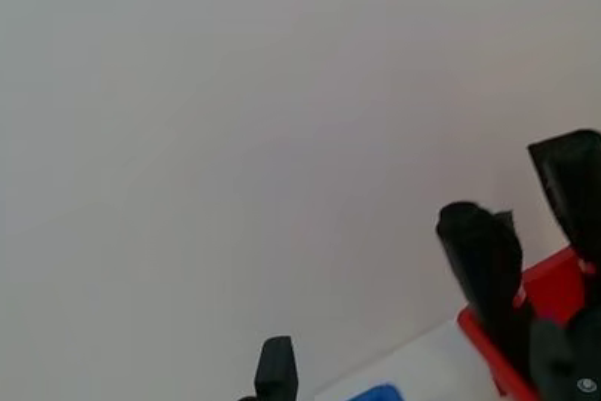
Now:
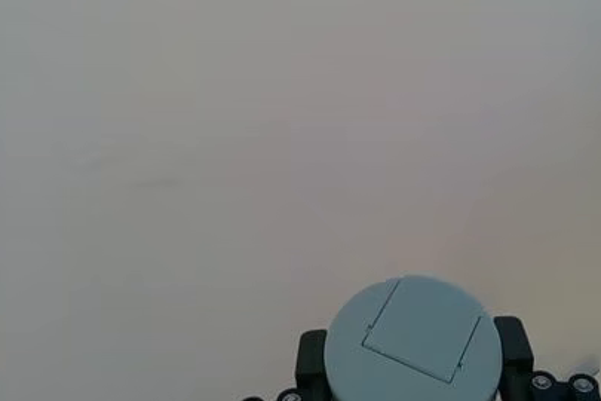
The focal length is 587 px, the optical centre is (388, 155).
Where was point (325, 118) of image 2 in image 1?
out of view
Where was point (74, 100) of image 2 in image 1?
out of view
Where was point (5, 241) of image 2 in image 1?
[122, 45]
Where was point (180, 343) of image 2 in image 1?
[297, 125]
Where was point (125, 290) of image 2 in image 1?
[235, 80]
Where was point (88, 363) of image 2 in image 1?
[220, 147]
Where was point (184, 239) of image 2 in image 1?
[279, 26]
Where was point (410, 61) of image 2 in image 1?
out of view
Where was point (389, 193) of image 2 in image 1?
out of view
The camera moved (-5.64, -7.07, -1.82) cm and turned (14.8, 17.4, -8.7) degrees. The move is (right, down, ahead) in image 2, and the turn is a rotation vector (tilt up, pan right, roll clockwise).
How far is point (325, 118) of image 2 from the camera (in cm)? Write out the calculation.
Match in image 1: out of view, so can't triangulate
Depth by eye ≈ 48.8 cm
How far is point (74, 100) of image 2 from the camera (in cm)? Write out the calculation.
Match in image 1: out of view, so can't triangulate
Depth by eye ≈ 38.8 cm
